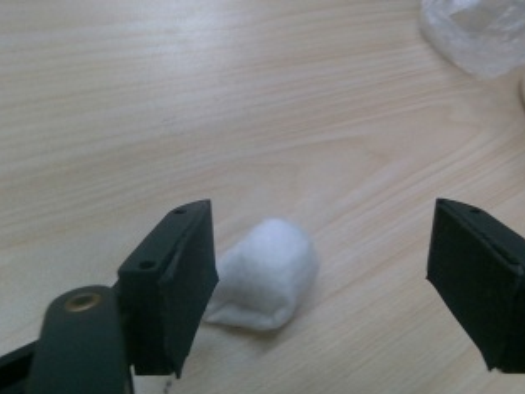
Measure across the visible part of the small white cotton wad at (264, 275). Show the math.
Physical size ≈ 4.0 cm
Opposite edges: (251, 328), (279, 219)
Apparent size = √((279 - 251)² + (328 - 219)²) = 113 px
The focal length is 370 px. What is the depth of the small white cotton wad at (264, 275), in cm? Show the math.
Distance from the camera = focal length × physical size / apparent size = 370 × 4.0 / 113 = 13.1 cm
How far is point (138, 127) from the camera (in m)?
0.173
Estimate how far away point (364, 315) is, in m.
0.151
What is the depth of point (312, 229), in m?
0.166
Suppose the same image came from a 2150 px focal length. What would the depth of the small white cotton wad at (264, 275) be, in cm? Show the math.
Distance from the camera = focal length × physical size / apparent size = 2150 × 4.0 / 113 = 76.1 cm
